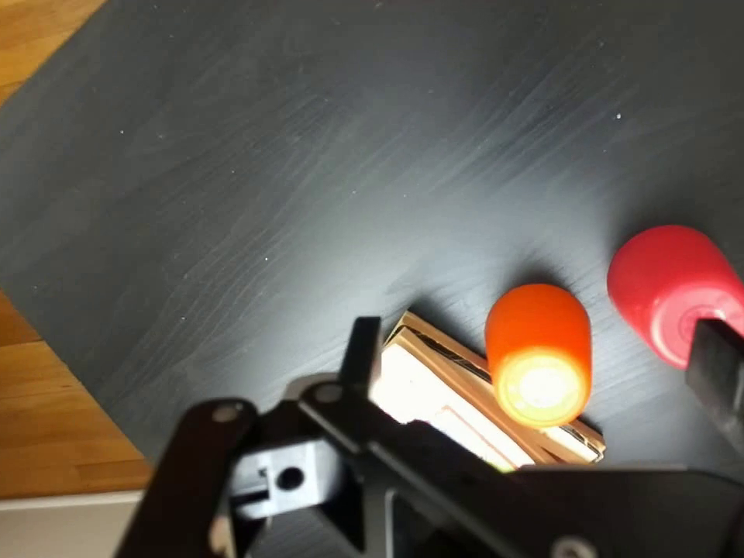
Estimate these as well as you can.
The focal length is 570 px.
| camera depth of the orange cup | 13.5 inches |
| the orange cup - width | 2.5 inches |
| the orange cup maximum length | 3.9 inches |
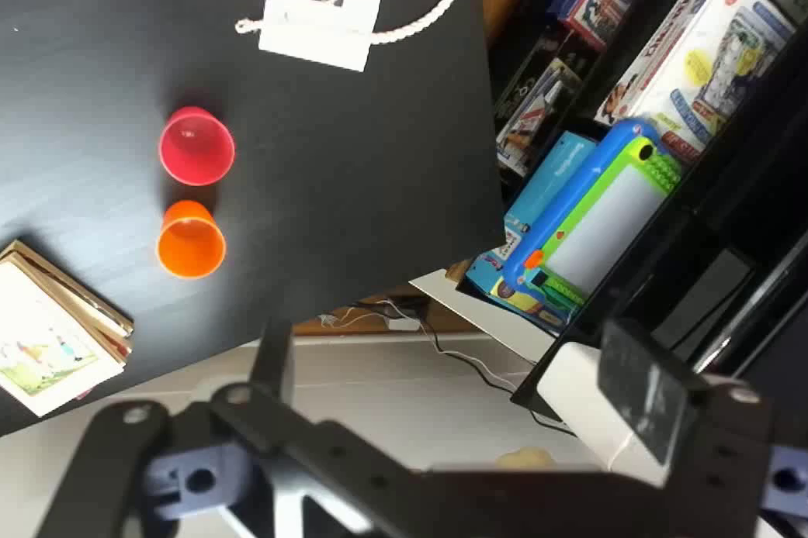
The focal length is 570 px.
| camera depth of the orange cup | 27.6 inches |
